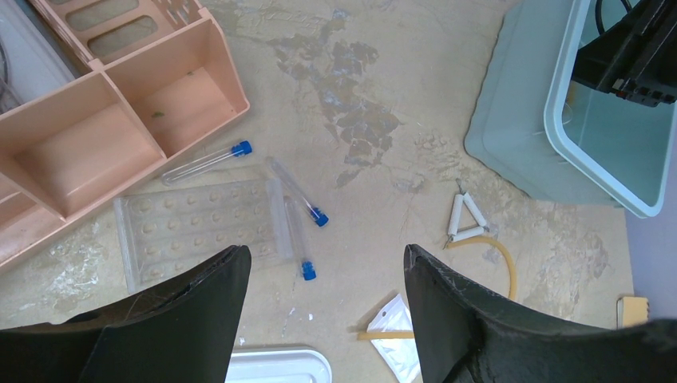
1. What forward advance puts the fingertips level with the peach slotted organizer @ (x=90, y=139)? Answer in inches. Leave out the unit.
4.9
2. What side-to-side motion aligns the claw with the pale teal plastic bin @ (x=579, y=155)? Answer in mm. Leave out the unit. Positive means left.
-236
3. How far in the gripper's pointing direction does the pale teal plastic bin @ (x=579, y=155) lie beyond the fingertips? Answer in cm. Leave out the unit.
16.9
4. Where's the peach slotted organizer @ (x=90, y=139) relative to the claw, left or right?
left
